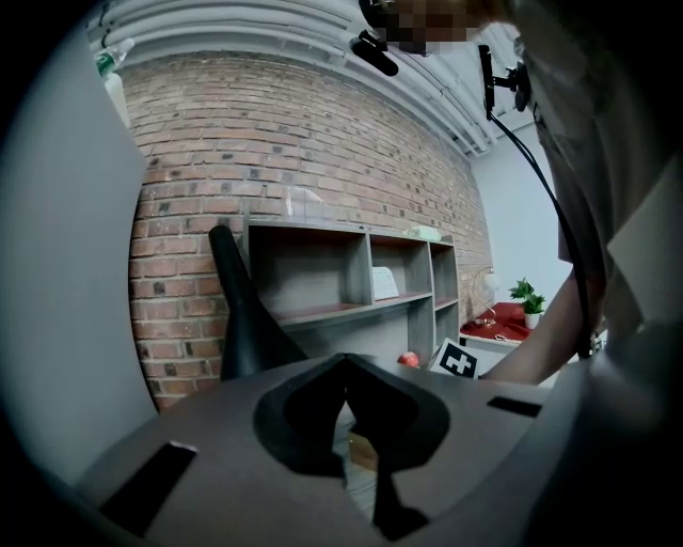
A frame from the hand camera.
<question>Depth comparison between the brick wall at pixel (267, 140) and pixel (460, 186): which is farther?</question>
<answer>It would be pixel (460, 186).</answer>
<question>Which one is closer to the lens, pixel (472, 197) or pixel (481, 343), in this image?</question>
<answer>Pixel (481, 343) sits closer.</answer>
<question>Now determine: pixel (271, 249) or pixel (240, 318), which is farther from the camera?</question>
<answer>pixel (271, 249)</answer>
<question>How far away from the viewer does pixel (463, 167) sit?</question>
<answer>The depth is 1386 mm.</answer>
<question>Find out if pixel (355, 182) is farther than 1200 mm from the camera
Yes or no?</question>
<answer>No.</answer>
